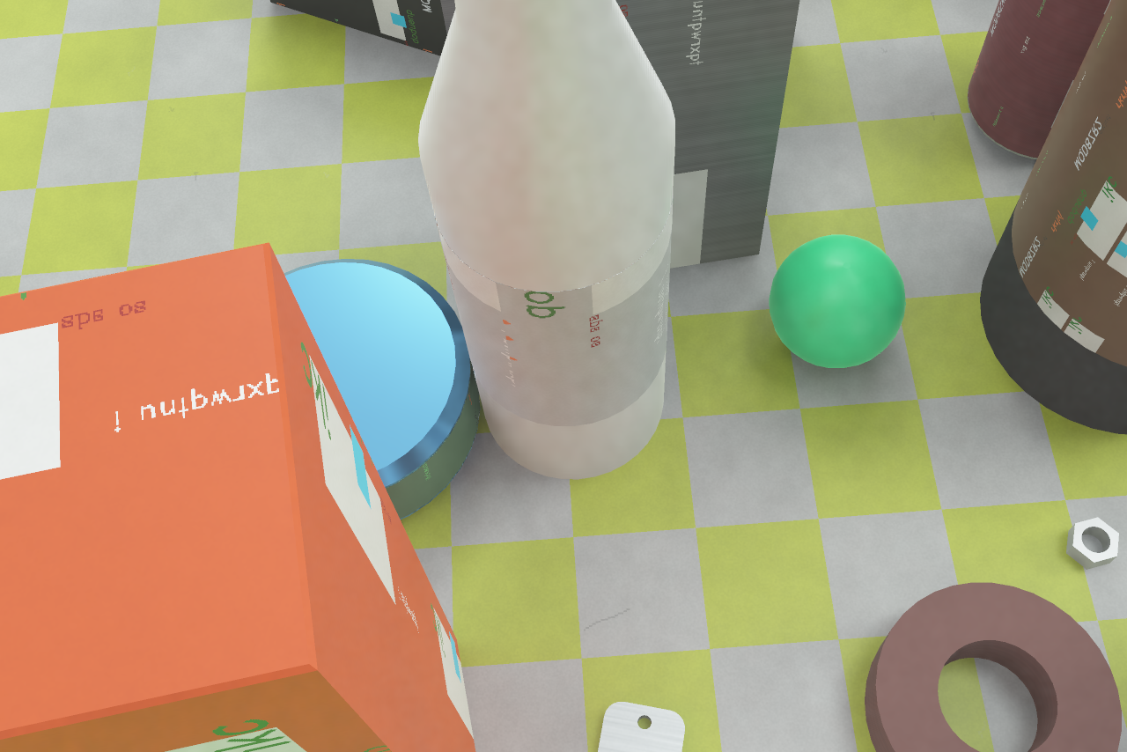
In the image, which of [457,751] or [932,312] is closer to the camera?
[457,751]

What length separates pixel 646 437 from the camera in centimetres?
39.4

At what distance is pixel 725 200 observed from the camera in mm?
397

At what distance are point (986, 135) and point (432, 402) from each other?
0.23 m

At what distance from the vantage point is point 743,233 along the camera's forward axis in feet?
1.36

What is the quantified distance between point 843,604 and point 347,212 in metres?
0.22

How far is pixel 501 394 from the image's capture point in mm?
355

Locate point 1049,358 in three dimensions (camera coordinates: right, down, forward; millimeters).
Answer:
(150, -5, 379)

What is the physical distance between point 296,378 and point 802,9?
0.36m

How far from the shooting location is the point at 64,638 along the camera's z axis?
0.15 m

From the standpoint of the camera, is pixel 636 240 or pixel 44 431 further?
pixel 636 240

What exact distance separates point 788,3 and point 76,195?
10.92 inches

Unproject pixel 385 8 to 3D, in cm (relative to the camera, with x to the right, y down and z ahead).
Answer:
(-6.8, -14.0, 46.8)

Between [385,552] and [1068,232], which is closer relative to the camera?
[385,552]

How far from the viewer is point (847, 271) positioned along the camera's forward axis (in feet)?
1.23

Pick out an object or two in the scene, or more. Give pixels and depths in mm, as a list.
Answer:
- ball (837, 301): 374 mm
- nut (1098, 532): 373 mm

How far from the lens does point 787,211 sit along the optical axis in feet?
1.44

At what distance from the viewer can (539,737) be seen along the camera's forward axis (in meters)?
0.36
